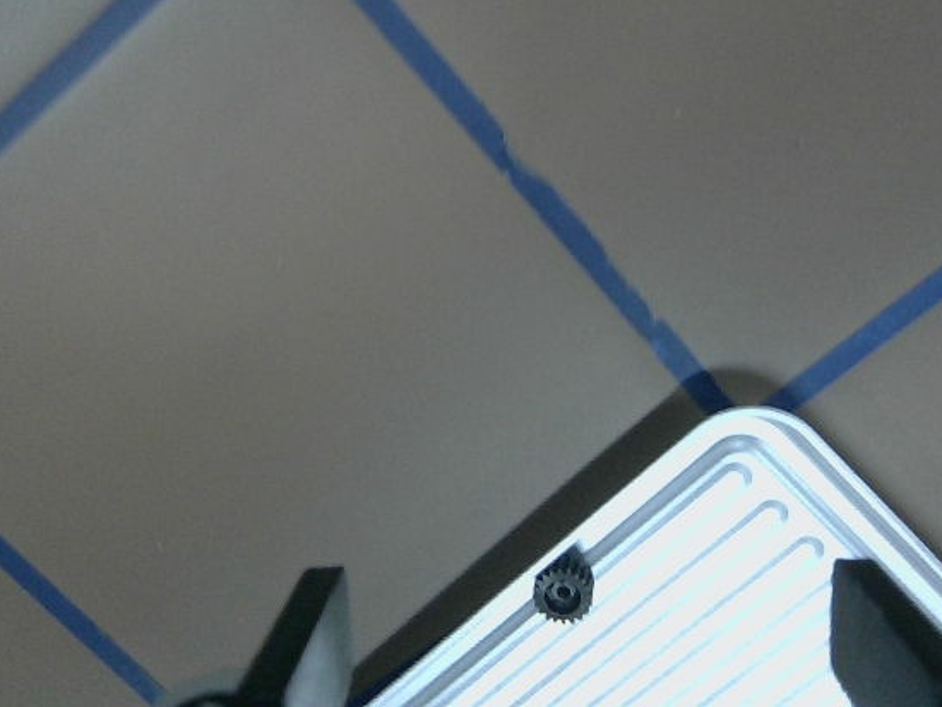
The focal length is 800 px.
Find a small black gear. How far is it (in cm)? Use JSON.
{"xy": [566, 582], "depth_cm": 28.9}
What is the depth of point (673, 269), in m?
0.27
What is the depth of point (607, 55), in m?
0.25
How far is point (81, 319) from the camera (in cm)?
27.6
